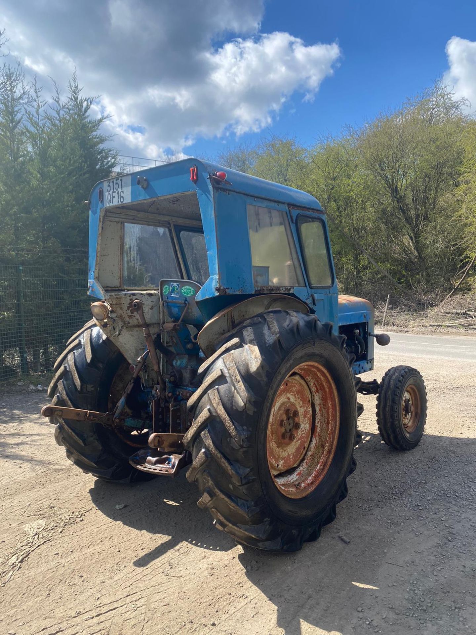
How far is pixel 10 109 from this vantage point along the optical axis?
836cm

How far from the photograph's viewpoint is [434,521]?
3098 millimetres

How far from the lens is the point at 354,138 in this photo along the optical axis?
71.1 feet

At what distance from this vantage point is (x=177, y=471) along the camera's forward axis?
2727mm

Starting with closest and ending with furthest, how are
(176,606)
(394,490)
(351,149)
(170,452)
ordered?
1. (176,606)
2. (170,452)
3. (394,490)
4. (351,149)

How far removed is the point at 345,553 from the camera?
9.01ft

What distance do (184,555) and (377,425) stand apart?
309cm

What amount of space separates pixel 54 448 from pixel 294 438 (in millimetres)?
3078

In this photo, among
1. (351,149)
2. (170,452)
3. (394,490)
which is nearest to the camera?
(170,452)

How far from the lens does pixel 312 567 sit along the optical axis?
102 inches

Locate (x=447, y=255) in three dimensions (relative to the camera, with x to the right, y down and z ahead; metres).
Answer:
(9.21, -2.73, 19.16)

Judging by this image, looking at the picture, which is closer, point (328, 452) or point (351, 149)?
point (328, 452)

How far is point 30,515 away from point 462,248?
769 inches

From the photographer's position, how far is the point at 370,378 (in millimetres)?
7406

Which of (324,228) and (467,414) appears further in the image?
(467,414)

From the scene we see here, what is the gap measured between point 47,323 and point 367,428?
20.4ft

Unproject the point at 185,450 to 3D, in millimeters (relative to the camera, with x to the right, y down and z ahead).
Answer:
(-340, 861, 2807)

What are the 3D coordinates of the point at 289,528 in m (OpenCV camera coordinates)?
(0.30, 1.26, 2.59)

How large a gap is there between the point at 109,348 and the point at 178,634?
203 cm

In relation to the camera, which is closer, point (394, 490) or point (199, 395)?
point (199, 395)

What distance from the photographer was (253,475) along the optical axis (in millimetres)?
2375

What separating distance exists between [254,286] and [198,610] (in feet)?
6.24

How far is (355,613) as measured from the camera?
7.30 feet
